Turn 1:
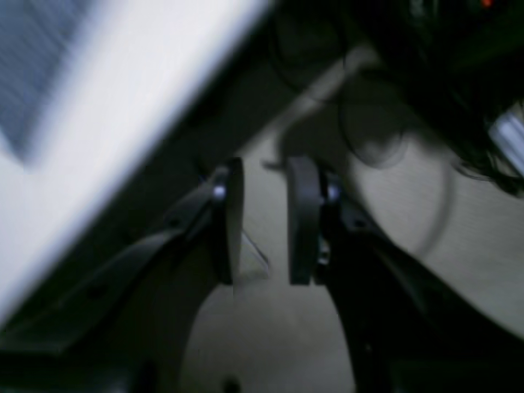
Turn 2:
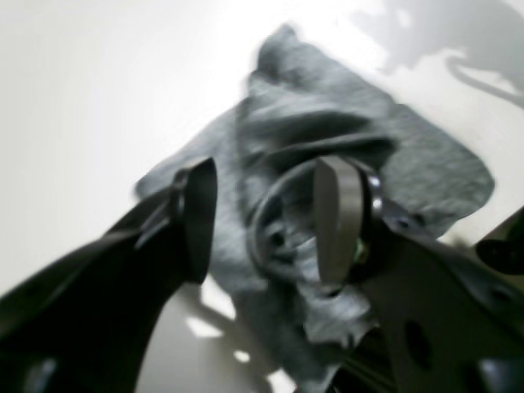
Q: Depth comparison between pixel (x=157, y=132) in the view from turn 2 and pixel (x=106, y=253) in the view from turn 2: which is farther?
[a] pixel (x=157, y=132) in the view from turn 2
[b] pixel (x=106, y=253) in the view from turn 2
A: [a] pixel (x=157, y=132) in the view from turn 2
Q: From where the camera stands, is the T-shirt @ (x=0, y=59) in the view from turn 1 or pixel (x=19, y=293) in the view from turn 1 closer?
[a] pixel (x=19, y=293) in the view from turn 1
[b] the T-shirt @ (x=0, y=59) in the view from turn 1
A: [b] the T-shirt @ (x=0, y=59) in the view from turn 1
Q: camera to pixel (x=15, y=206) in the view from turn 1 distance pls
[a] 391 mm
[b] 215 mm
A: [b] 215 mm
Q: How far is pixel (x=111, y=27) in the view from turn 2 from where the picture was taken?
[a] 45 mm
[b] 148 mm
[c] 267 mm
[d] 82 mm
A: [c] 267 mm
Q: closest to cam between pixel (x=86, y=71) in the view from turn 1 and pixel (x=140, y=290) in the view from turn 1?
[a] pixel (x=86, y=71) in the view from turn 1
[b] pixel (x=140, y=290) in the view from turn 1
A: [b] pixel (x=140, y=290) in the view from turn 1
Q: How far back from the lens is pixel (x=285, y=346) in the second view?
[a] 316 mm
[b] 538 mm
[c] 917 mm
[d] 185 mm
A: [d] 185 mm
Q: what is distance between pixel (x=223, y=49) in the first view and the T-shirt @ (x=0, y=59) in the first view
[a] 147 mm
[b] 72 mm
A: [a] 147 mm
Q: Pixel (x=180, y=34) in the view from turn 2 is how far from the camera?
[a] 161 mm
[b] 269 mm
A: [b] 269 mm
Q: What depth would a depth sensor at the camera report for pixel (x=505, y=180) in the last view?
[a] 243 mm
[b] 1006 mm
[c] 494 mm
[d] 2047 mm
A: [a] 243 mm
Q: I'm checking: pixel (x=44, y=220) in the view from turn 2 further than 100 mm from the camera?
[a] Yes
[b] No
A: [a] Yes
